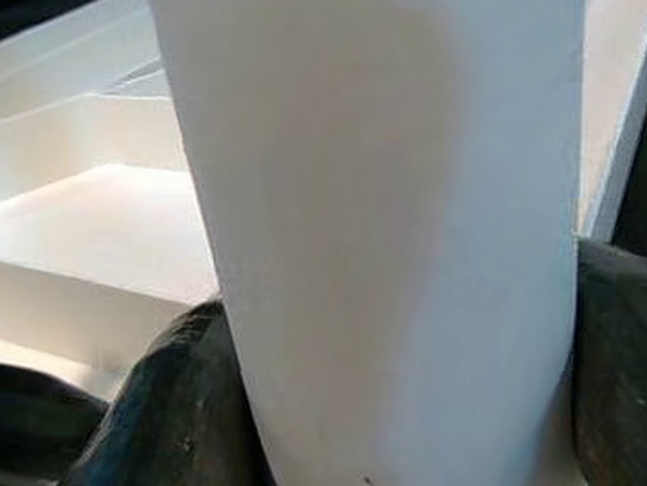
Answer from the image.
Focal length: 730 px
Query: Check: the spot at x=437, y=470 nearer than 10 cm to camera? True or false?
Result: True
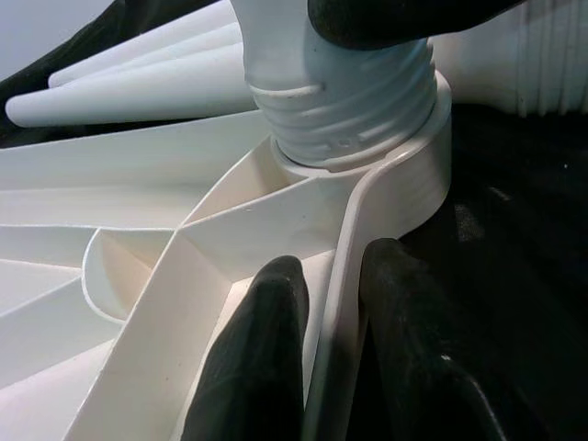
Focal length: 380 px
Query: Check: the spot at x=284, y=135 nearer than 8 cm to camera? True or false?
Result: False
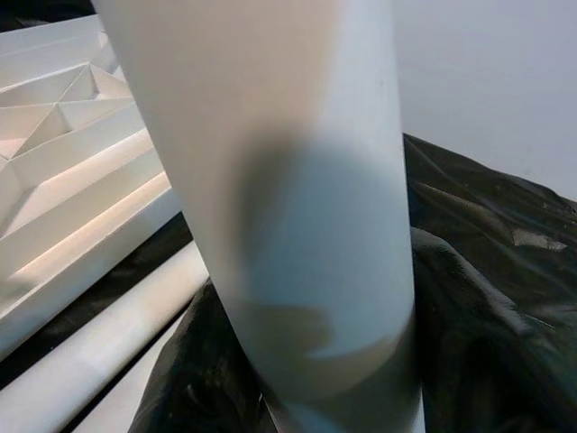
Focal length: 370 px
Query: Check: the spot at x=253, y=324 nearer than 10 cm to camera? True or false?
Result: True
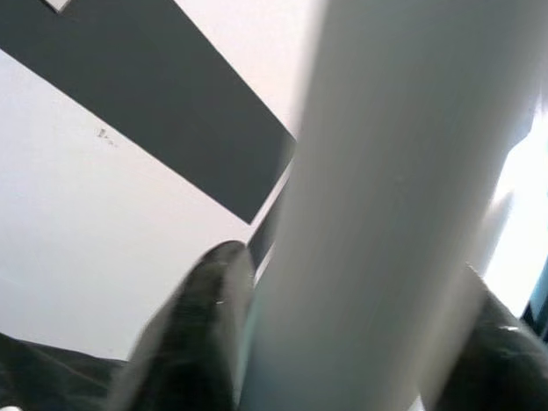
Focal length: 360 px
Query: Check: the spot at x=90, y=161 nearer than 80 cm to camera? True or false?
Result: True
